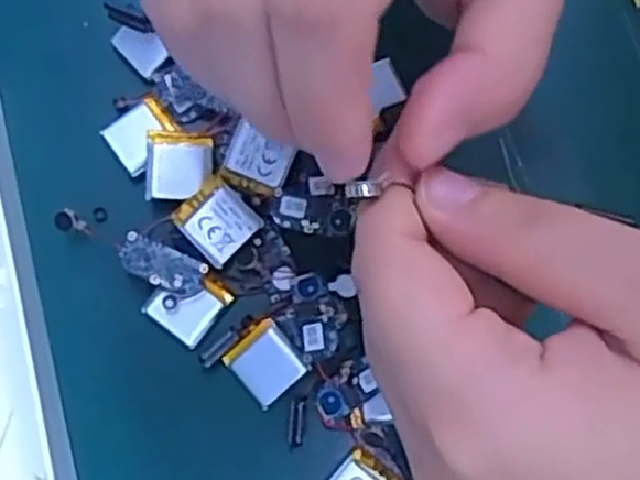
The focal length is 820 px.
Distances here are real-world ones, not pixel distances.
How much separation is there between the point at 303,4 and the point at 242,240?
0.425 feet

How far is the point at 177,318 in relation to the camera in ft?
0.87

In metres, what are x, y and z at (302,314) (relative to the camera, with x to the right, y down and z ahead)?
(-0.006, 0.023, 0.259)

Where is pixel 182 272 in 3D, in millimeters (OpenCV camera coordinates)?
(-44, 10, 265)

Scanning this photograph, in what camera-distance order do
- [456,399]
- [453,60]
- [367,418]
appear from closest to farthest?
1. [456,399]
2. [453,60]
3. [367,418]

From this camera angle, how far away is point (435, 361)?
0.489 ft

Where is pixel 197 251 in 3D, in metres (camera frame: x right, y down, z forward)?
(-0.039, 0.004, 0.266)

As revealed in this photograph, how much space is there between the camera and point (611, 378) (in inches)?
5.82

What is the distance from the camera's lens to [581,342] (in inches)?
6.11

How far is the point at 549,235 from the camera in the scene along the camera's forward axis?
16.1cm

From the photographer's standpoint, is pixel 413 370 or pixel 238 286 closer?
pixel 413 370

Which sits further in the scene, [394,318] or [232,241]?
[232,241]

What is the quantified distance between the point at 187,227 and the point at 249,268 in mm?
24

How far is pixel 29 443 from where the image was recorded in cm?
26.1

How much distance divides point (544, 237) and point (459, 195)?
21 millimetres

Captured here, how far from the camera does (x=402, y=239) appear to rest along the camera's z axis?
16.8cm

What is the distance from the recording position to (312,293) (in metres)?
0.26

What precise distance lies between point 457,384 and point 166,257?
14.2 centimetres

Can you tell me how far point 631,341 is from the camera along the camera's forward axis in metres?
0.15

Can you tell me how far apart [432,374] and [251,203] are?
0.14m

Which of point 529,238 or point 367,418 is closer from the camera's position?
point 529,238

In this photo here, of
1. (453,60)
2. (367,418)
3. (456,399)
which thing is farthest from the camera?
(367,418)
